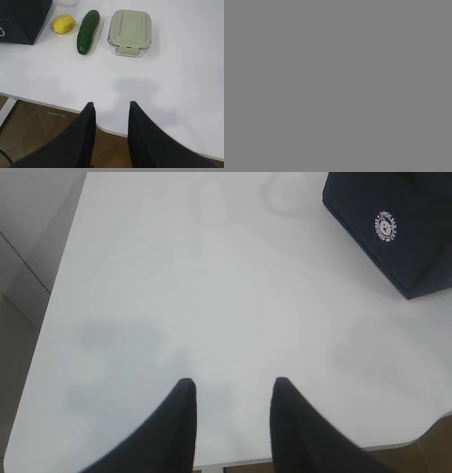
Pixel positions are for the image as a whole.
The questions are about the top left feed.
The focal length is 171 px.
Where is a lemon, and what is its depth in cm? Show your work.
Pixel: (63, 24)
Edge pixels: (52, 27), (75, 20)
Size in the image = √((75 − 52)² + (27 − 20)²) = 24 px
Real size ≈ 6.5 cm
Depth = focal length × real size ÷ size in the image = 171 × 6.5 ÷ 24 = 46.3 cm
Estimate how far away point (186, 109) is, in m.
0.364
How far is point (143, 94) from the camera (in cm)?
38.2
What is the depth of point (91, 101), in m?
0.369
